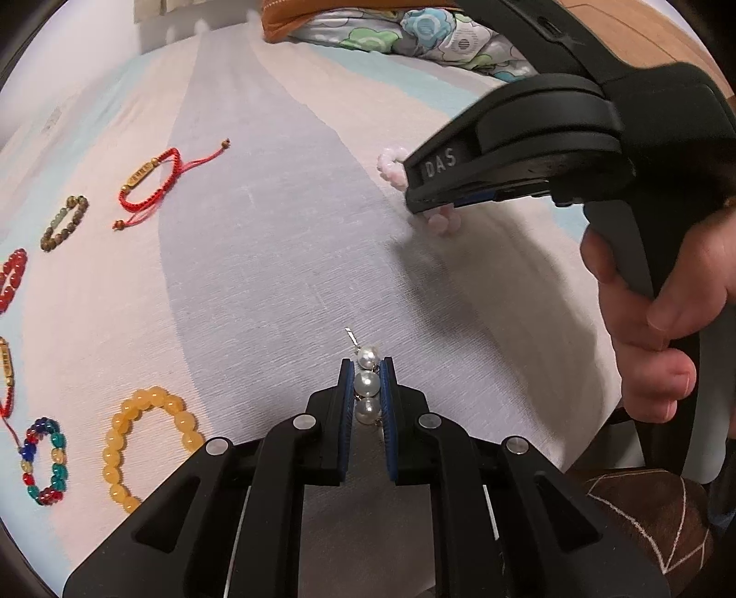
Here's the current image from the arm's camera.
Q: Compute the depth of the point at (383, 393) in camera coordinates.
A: 4.0in
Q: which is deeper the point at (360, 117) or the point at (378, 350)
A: The point at (360, 117)
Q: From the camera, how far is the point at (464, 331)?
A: 5.6in
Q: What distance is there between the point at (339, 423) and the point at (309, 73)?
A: 18.6in
